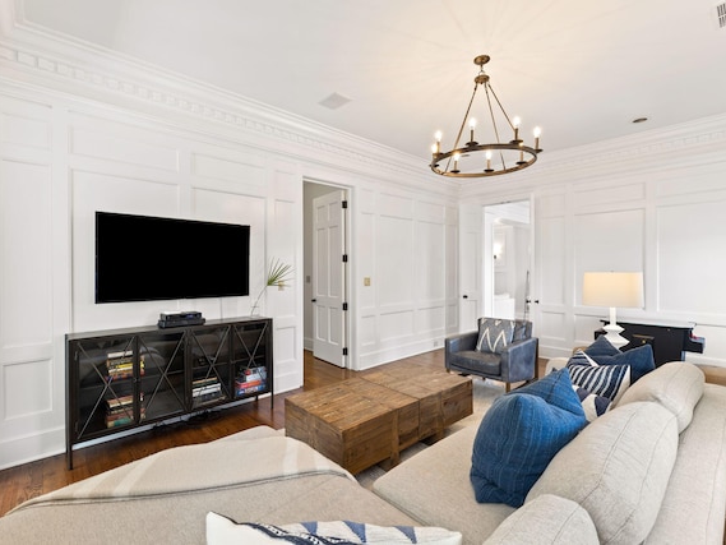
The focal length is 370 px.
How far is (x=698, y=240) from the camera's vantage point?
4079mm

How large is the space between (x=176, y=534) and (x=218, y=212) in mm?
2835

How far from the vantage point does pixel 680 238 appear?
4183 mm

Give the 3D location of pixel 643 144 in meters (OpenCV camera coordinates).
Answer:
(3.24, -1.48, 4.32)

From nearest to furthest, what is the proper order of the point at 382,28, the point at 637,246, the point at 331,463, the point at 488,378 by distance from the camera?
the point at 331,463 → the point at 382,28 → the point at 488,378 → the point at 637,246

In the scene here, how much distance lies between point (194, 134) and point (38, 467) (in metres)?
2.72

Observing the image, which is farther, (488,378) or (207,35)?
(488,378)

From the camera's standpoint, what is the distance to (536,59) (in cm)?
275

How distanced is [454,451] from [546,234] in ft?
14.2

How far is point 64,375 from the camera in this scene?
265 cm

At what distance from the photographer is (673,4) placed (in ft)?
7.27

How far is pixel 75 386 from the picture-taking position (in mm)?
2433

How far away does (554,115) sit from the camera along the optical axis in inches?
149

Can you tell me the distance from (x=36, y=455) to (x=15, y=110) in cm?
235

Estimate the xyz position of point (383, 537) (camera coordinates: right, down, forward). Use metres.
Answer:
(0.04, 0.55, 0.77)

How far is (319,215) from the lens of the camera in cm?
525

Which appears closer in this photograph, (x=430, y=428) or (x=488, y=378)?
(x=430, y=428)

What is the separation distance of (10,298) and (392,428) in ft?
8.73

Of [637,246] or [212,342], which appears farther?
[637,246]

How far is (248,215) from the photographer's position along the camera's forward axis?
3.61 metres

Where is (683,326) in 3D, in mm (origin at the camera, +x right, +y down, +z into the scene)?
(3363, 563, 3926)

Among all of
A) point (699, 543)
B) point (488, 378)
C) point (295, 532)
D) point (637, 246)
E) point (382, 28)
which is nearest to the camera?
point (295, 532)

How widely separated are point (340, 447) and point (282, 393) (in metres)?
1.92
